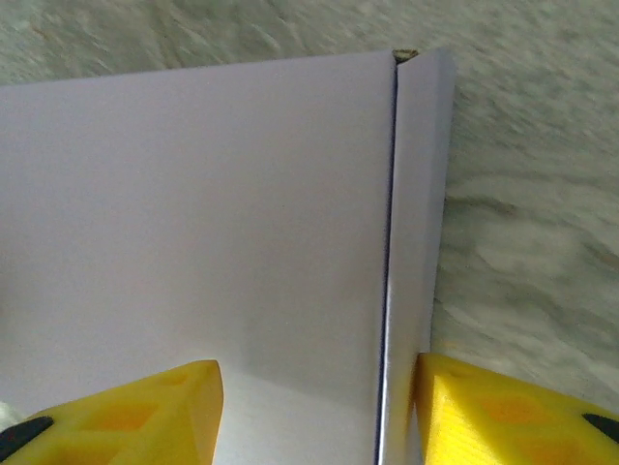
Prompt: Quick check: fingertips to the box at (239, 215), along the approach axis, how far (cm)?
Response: Approx. 2.0 centimetres.

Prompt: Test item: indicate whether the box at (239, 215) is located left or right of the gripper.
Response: Confirmed: left.

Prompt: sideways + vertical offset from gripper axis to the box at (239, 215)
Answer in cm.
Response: Move the gripper 1.9 centimetres left and 3.5 centimetres up.

